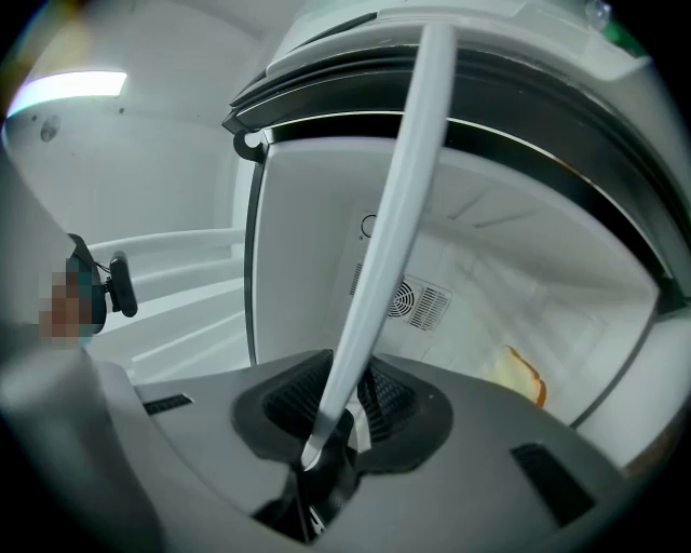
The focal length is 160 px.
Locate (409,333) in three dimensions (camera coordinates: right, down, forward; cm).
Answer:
(13.5, 12.7, 32.4)

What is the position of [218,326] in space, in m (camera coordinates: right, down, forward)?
(-0.778, 0.322, 0.813)

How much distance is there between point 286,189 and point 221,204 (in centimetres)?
168.3

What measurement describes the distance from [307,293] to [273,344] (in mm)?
110

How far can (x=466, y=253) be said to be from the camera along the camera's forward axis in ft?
0.803

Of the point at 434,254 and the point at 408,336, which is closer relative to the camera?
the point at 434,254

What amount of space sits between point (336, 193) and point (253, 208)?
5.41 inches

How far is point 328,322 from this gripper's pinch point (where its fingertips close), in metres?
0.322

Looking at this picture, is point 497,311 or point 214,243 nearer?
point 497,311

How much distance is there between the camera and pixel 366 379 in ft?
0.284

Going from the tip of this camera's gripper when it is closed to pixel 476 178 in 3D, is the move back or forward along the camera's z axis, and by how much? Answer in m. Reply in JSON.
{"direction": "back", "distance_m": 0.024}

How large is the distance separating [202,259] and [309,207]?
1.507 metres

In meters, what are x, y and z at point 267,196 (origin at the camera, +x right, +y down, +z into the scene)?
(-0.089, -0.087, 0.162)

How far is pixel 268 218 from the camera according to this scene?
0.575ft

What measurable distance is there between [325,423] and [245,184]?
147.7 centimetres

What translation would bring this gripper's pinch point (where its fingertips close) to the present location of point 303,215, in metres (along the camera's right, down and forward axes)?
(-0.053, -0.135, 0.111)

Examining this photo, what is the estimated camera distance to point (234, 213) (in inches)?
47.09

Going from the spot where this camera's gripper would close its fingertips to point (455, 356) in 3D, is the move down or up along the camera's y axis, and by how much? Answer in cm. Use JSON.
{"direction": "down", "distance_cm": 12.5}

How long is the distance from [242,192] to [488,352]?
162.5cm

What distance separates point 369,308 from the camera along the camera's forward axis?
0.220 feet

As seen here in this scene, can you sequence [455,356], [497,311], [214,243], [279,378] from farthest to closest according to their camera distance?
[214,243], [455,356], [497,311], [279,378]

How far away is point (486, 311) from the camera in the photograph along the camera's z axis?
24.6 cm

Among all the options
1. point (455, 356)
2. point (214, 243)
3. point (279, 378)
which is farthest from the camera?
point (214, 243)

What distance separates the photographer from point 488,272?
0.232 metres

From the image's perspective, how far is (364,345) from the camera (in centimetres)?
7.0

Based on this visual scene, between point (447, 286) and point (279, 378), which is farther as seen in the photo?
point (447, 286)

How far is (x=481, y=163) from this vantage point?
0.070 m
